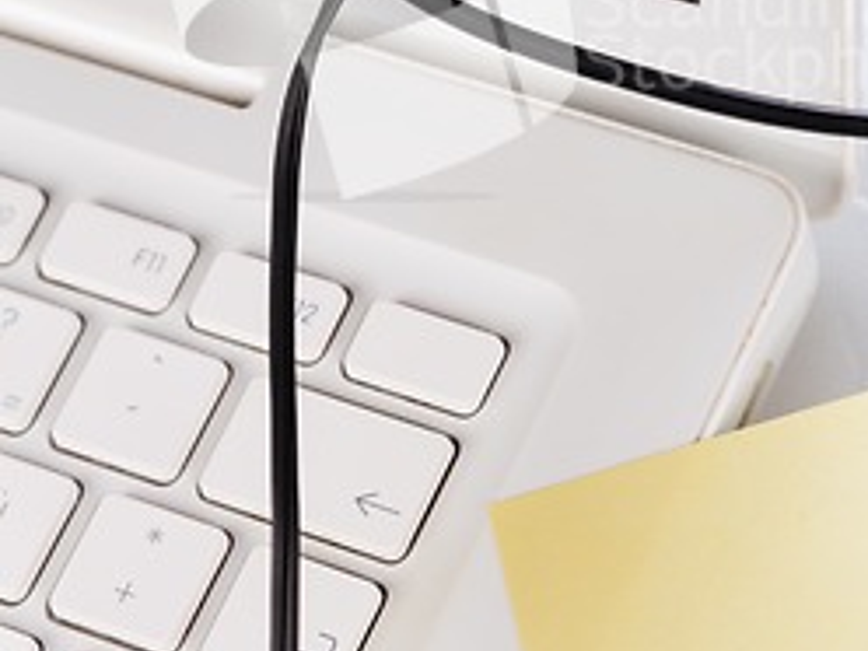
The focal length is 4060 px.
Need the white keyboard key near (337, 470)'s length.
Best guess, 0.024 metres.
